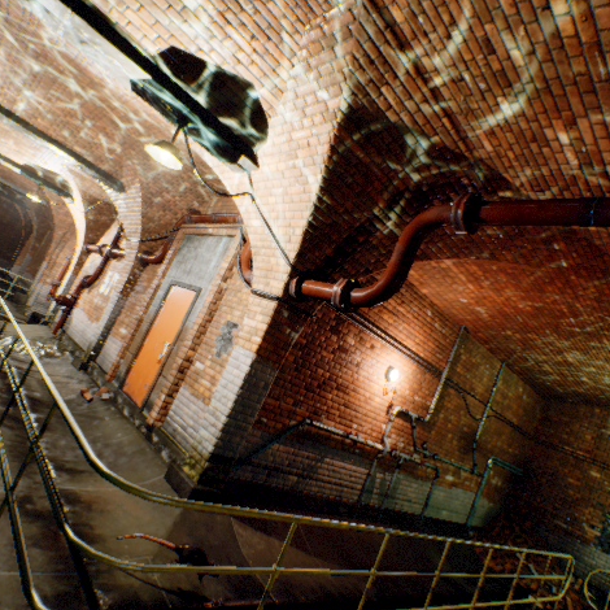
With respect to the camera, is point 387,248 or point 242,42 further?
point 387,248

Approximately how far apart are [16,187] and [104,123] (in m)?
11.6

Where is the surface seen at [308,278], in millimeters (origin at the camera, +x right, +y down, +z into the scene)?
(25, -323, 5044)

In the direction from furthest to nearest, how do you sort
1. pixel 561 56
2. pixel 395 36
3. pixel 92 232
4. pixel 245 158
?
pixel 92 232, pixel 245 158, pixel 395 36, pixel 561 56

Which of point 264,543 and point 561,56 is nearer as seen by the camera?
point 561,56

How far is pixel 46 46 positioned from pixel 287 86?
3.66 m

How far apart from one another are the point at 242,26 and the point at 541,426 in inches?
489

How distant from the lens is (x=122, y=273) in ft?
30.5

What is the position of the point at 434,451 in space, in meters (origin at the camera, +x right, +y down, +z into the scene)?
(2.59, 2.96, 8.62)

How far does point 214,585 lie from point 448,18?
16.4ft

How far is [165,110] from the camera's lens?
14.9 ft

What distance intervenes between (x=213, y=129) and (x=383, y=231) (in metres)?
2.28

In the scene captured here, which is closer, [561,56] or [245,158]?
[561,56]

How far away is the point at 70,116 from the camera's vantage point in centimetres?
691

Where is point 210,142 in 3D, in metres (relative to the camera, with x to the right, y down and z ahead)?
(-1.12, -1.92, 4.82)

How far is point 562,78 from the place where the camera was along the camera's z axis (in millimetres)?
2875

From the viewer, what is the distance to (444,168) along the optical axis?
13.9 feet

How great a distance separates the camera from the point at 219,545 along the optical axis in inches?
177

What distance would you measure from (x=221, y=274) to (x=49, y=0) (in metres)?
3.77

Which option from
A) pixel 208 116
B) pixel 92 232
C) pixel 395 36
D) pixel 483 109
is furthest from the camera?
pixel 92 232

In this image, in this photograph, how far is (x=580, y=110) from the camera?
3054mm

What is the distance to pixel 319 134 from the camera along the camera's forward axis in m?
4.05

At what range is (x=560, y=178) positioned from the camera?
3838 mm
